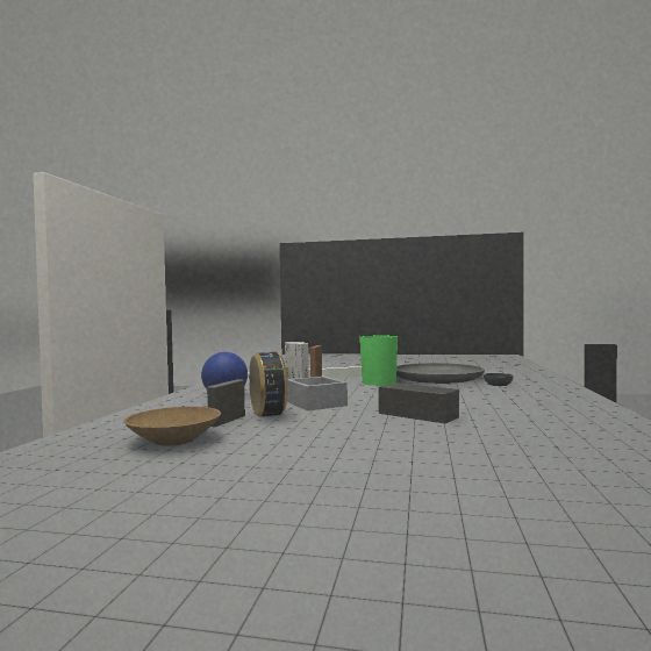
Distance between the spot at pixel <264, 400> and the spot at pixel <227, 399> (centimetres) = 4.8cm
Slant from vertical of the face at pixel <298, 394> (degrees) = 0 deg
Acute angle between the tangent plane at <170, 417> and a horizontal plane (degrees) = 43 deg
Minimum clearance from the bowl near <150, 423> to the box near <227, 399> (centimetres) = 1.6cm
